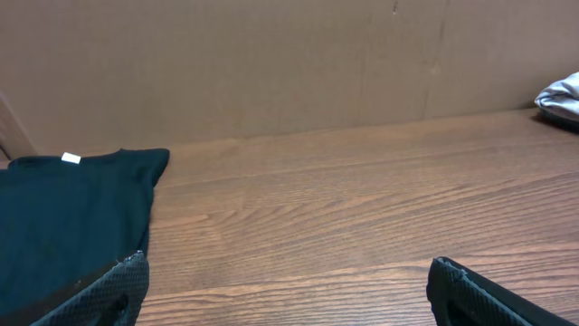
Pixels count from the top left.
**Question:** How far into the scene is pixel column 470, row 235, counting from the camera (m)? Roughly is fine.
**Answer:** Its depth is about 0.34 m.

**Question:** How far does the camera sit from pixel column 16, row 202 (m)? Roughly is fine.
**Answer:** 0.37 m or so.

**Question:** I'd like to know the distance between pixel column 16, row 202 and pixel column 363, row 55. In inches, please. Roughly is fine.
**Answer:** Close to 23 in.

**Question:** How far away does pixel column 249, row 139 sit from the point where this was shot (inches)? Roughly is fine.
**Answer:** I'd estimate 24 in.

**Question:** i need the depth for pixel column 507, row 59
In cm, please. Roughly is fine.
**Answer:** Around 60 cm.

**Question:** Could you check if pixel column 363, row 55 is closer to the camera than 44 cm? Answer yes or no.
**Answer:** No

